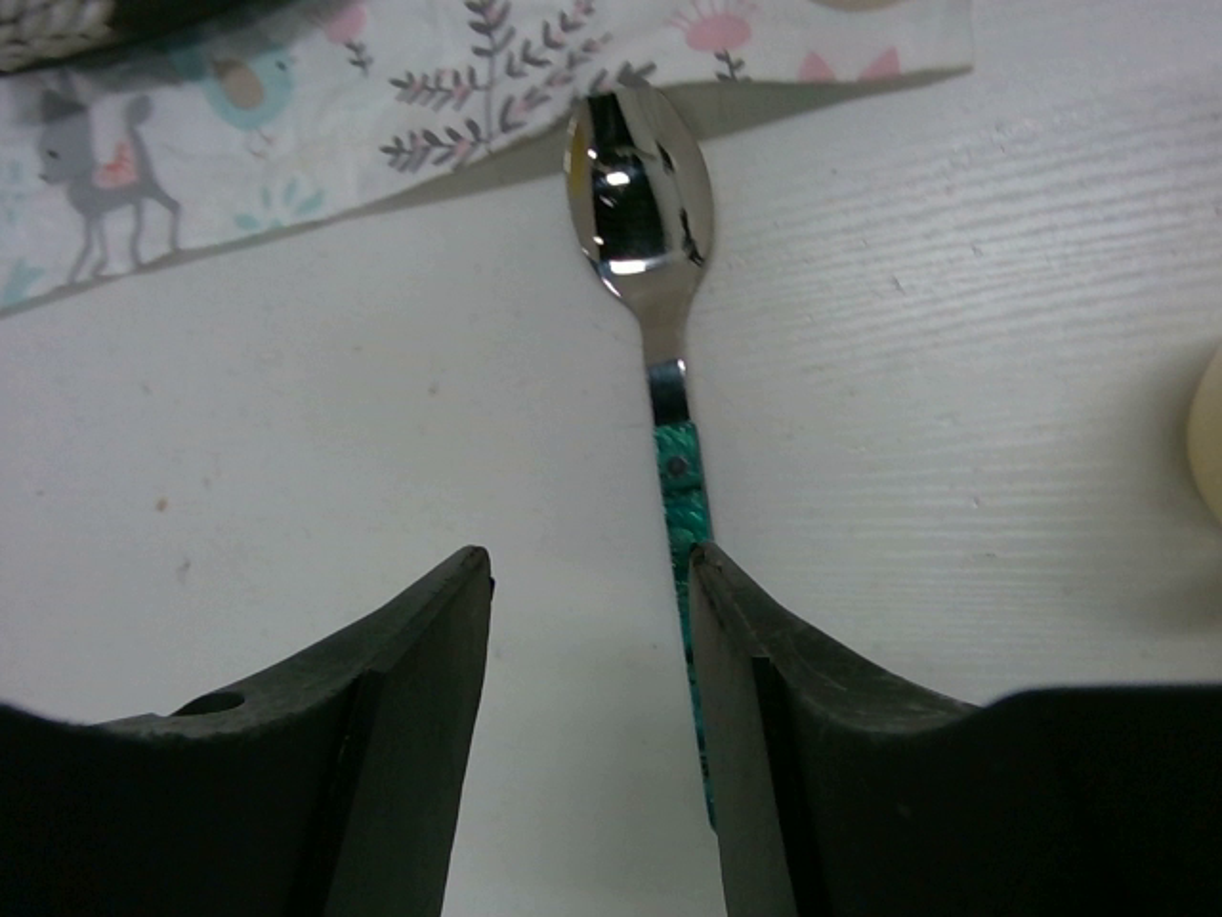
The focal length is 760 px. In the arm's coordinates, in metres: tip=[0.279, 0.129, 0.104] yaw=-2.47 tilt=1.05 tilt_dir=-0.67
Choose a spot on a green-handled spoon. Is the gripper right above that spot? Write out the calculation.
Green-handled spoon: at (642, 172)
Where the gripper would land: (685, 561)
Gap right in the picture ≈ -0.003 m
Gap up in the picture ≈ 0.104 m
Picture right, in the arm's axes = (cos(yaw), sin(yaw)) = (cos(-2.47), sin(-2.47)) = (-0.783, -0.622)
Picture up, in the arm's axes = (-sin(yaw), cos(yaw)) = (0.622, -0.783)
Move = gap right × picture right + gap up × picture up = -0.003 × (-0.783, -0.622) + 0.104 × (0.622, -0.783) = (0.067, -0.080) m
Goal = tip + move = (0.279, 0.129) + (0.067, -0.080) = (0.346, 0.049) m
Distance to move = √(0.067² + (-0.080)²) = 0.104 m
Lined up (within 0.02 m)? 0.104 ≥ 0.02, so no
